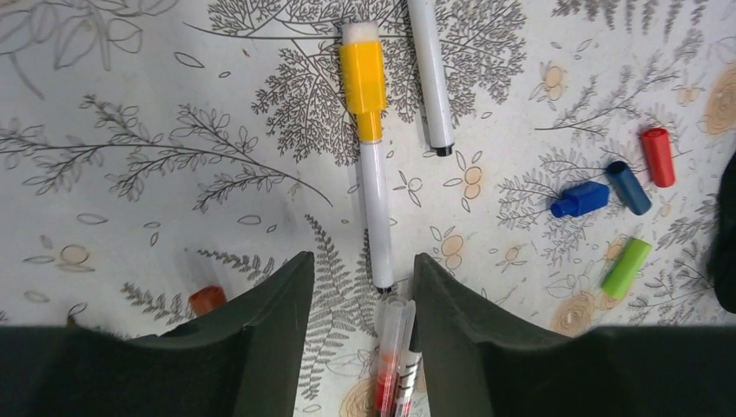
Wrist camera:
Considering only the image's vertical axis, to reach the red cap at (655, 138), which way does the yellow cap at (361, 56) need to move?
A. up
B. down
B.
The yellow cap at (361, 56) stays put; if you carried the green cap at (617, 284) there, would you move it right or left across the image?
A. left
B. right
A.
The green cap at (617, 284) remains still. In the picture, must the yellow cap at (361, 56) travel down or up to get to it?
A. down
B. up
A.
